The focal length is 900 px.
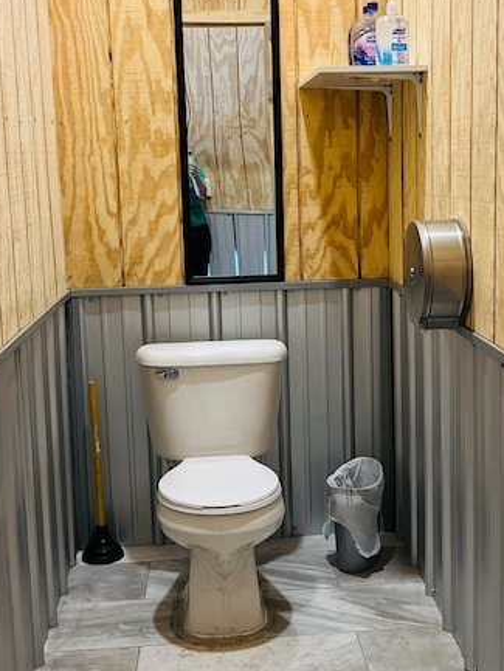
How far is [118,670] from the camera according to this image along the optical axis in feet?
8.14

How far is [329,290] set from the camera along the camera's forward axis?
315 cm

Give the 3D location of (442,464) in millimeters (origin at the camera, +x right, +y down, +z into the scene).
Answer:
(547, 367, 2559)

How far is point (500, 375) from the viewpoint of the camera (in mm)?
1989

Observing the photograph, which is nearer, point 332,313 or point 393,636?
point 393,636

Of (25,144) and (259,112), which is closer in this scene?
(25,144)

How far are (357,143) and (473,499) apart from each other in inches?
53.7

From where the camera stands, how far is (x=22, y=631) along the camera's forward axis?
234cm

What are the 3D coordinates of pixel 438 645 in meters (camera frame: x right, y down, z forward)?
(0.52, 0.86, 2.50)

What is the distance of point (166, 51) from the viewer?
9.80 ft

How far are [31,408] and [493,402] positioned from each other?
1.24 m

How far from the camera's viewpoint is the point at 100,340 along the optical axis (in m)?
3.15

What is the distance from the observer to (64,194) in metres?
3.05

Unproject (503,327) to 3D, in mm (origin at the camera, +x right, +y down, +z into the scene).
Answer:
(548, -17, 1932)

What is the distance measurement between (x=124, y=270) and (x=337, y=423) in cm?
93

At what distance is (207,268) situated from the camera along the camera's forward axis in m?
3.14

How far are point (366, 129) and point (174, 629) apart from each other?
174 centimetres

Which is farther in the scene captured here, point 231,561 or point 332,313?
point 332,313

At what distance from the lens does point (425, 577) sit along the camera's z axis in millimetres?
2851

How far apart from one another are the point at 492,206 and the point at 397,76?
0.83 m

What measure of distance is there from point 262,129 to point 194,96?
0.25m
